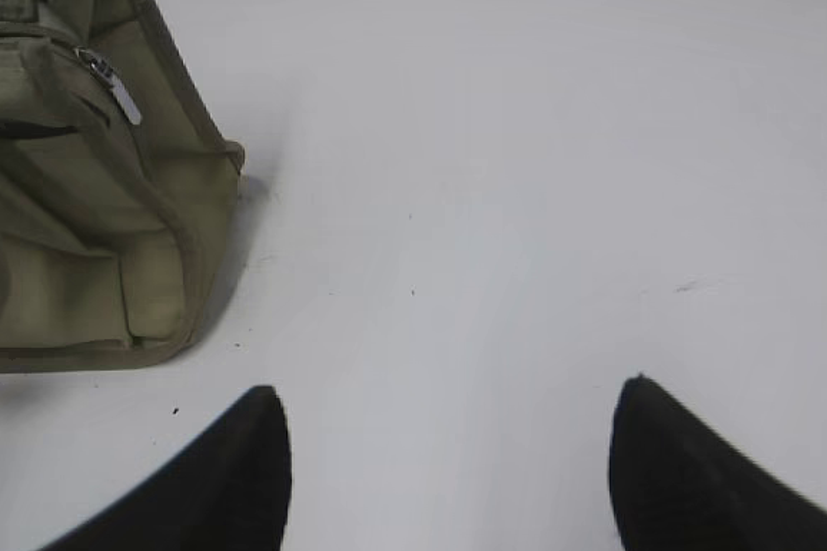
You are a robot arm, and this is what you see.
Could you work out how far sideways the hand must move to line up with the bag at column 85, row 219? 16.7 centimetres left
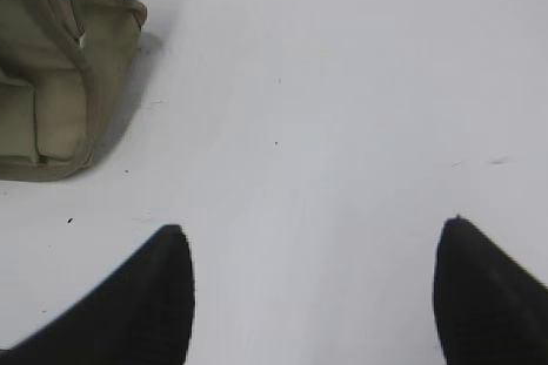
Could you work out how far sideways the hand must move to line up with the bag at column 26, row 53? 15.9 centimetres left
